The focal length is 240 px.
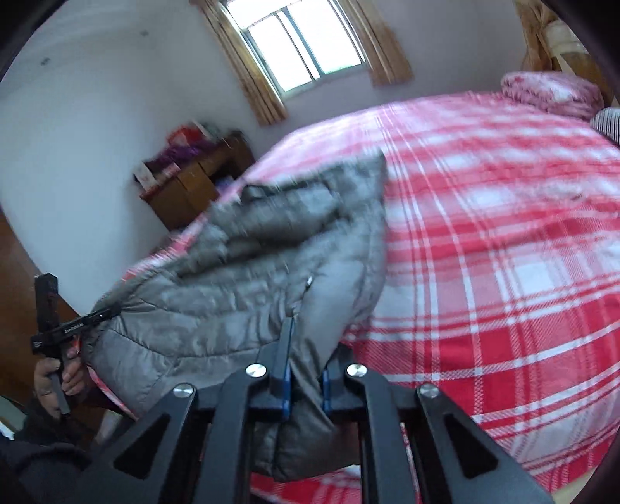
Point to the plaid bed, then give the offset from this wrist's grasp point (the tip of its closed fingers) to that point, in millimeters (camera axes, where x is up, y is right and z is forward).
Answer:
(503, 271), offset (30, 207, 51)

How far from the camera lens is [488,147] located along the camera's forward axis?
1.211 feet

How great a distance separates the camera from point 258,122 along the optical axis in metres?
2.21

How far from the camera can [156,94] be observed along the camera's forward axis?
5.949ft

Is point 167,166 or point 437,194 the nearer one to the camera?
point 437,194

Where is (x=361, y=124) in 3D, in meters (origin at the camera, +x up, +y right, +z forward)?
(0.642, 0.267, 0.927)

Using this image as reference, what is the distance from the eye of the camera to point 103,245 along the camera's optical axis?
4.780ft

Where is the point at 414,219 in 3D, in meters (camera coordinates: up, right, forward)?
(0.065, 0.159, 0.307)

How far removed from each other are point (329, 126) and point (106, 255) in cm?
195.3

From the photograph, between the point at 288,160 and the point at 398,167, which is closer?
the point at 398,167

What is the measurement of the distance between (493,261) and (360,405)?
0.23m

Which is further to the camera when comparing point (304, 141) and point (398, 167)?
point (304, 141)

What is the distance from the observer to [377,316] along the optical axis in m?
0.22

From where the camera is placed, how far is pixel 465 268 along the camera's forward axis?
0.21 m

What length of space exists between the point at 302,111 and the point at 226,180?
40.97 inches

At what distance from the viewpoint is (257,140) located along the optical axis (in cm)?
236.5

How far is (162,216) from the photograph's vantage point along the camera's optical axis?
1950 millimetres

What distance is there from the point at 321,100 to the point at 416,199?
217.3 cm
